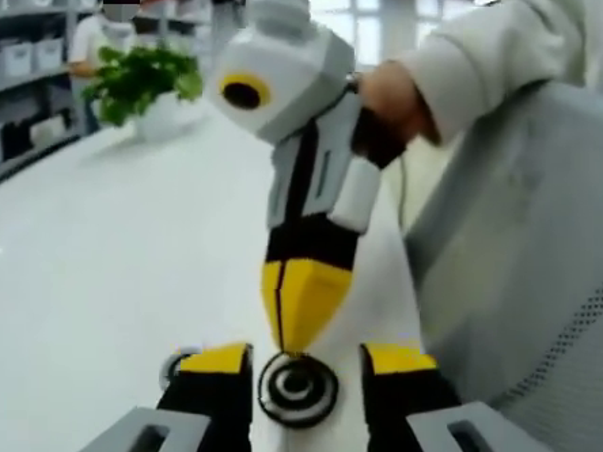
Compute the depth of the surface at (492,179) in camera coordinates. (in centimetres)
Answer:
20.5 cm.
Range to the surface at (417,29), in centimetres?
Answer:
380.4 cm.
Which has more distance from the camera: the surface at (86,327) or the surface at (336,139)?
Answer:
The surface at (86,327).
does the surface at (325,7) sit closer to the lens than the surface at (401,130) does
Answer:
No.
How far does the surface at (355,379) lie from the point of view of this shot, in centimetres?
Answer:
16.1 cm.
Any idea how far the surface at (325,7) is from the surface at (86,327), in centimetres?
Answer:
536.3 cm.
